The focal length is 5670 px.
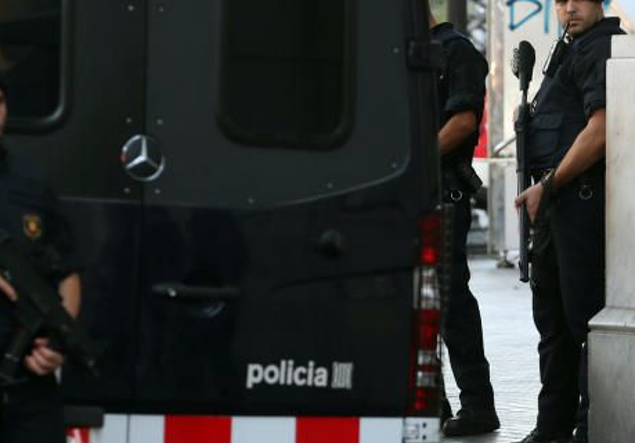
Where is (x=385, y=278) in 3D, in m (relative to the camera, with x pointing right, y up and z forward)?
(0.18, -0.16, 15.42)

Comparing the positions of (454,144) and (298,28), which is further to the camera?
(454,144)

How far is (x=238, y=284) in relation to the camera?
49.2 ft

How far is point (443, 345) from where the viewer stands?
98.0 feet

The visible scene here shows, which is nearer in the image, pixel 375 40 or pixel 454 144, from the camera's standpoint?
pixel 375 40

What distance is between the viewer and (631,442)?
2332 cm

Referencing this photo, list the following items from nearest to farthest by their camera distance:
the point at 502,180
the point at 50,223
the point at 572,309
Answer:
the point at 50,223, the point at 572,309, the point at 502,180

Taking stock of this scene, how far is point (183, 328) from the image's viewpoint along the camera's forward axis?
48.9 ft

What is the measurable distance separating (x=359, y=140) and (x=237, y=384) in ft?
2.67

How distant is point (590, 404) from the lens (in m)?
23.9

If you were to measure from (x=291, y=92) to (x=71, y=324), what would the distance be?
53.3 inches

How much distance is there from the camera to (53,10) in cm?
1459

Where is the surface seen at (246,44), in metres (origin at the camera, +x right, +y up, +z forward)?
(-0.19, 0.47, 15.11)

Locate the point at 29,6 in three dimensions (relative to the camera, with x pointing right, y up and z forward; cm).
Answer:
(-74, 55, 1452)

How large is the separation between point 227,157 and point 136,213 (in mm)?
356

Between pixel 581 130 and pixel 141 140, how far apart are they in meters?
9.73

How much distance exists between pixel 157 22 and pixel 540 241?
32.9ft

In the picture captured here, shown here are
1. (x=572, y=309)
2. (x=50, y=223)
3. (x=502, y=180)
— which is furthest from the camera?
(x=502, y=180)

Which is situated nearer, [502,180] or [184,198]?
[184,198]

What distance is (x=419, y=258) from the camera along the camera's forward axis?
613 inches

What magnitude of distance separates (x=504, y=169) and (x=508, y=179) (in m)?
0.45

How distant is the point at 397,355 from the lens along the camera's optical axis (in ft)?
50.8

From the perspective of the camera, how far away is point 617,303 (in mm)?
23719
